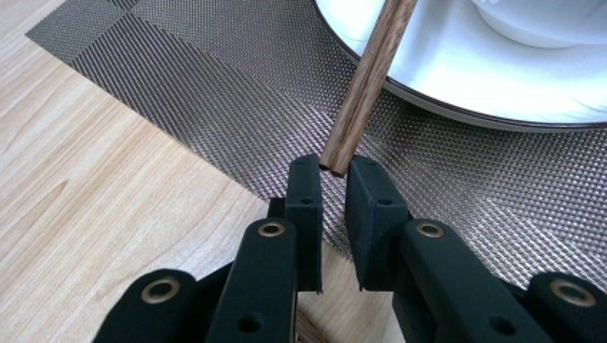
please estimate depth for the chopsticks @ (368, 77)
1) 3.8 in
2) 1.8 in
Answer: 1
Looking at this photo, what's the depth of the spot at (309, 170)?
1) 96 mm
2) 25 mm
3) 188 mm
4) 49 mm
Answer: 1
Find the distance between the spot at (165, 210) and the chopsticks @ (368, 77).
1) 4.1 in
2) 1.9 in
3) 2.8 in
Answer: 1
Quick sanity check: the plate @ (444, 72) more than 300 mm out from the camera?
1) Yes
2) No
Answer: 2
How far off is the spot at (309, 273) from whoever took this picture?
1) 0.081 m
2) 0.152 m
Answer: 1
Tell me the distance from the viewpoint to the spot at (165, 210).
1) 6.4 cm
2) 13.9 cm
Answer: 2
